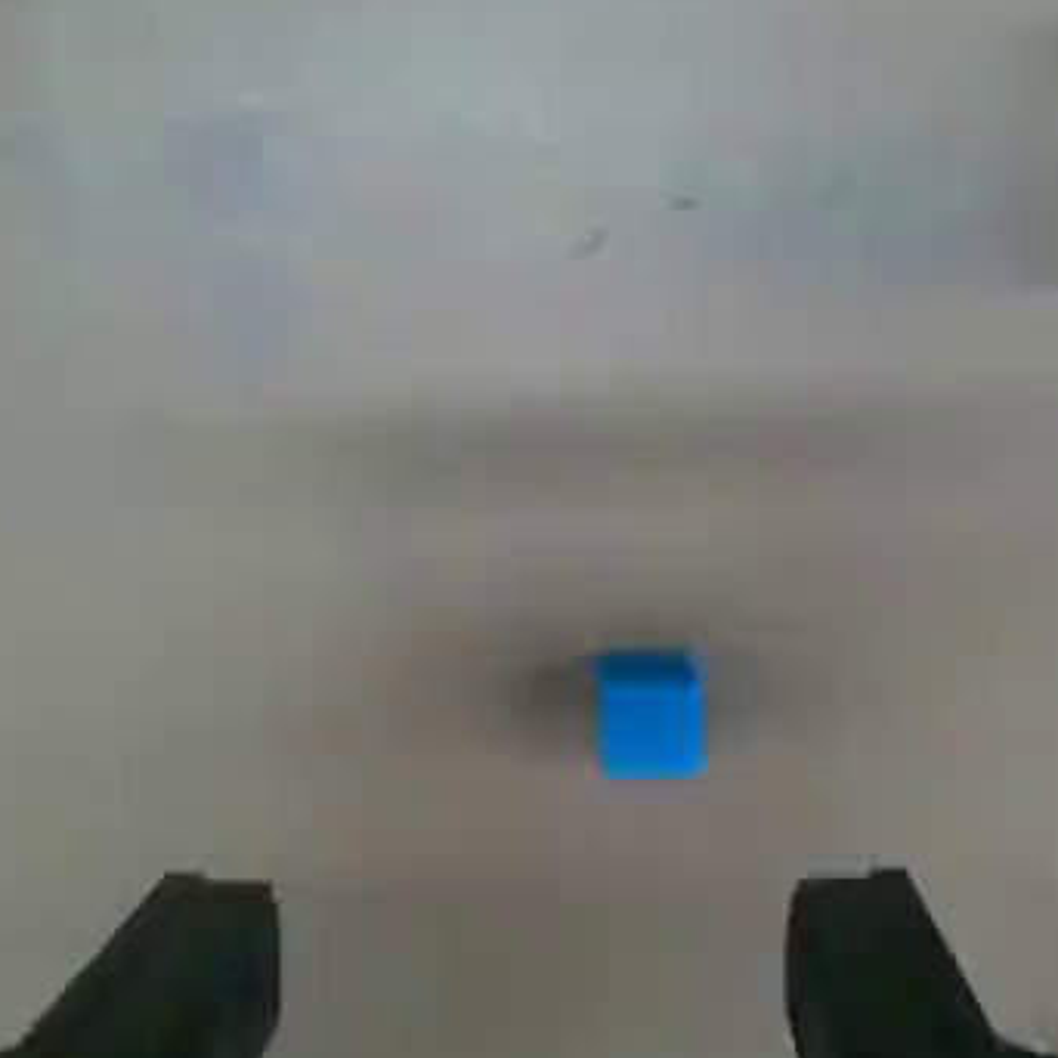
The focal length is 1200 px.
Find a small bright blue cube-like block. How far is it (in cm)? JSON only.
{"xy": [648, 694], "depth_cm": 42.0}
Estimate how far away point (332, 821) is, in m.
0.459
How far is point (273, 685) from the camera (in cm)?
44.5
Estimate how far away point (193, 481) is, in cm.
42.7
